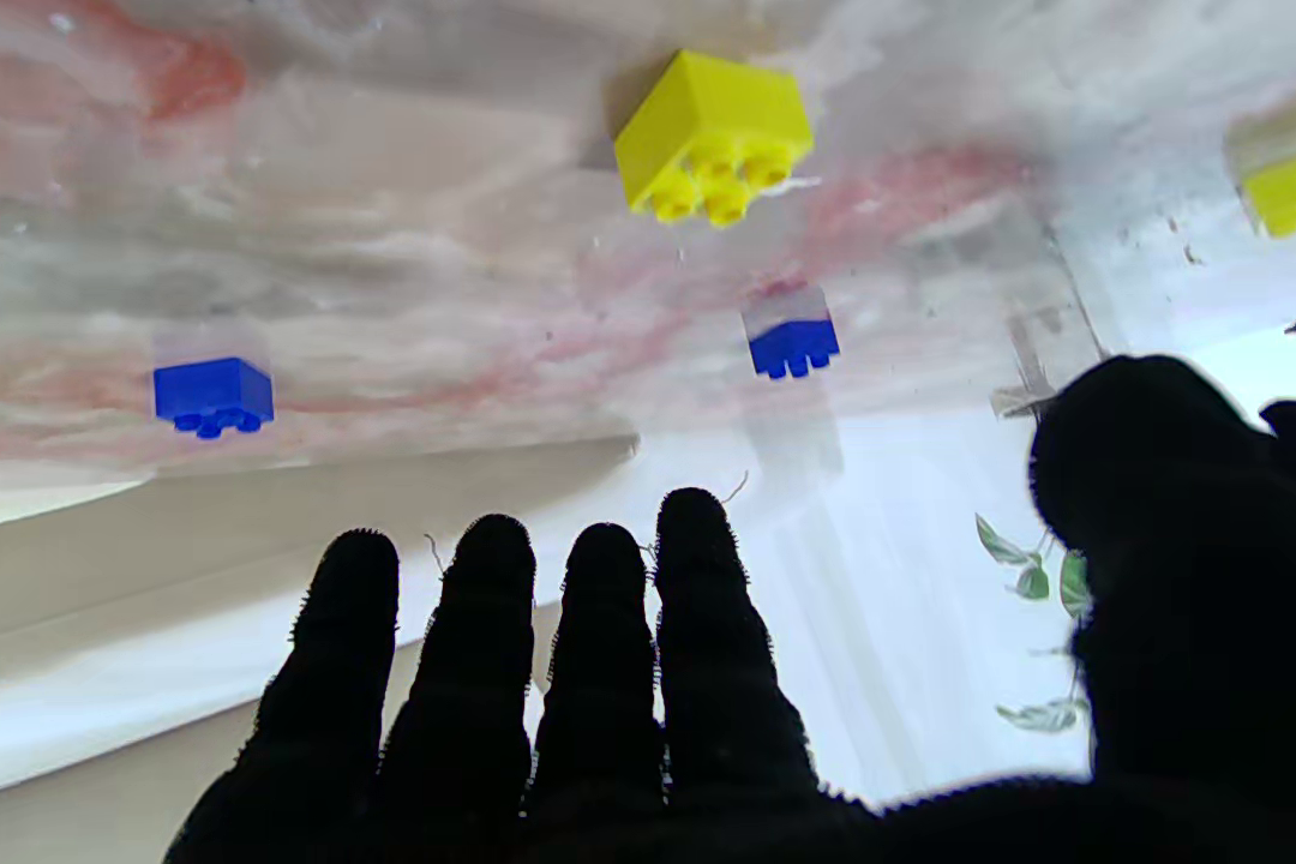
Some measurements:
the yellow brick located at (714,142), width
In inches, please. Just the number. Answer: 1.4
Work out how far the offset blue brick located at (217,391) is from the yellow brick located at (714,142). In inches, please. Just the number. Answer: 8.0
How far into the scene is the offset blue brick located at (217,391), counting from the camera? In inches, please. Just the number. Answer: 9.7
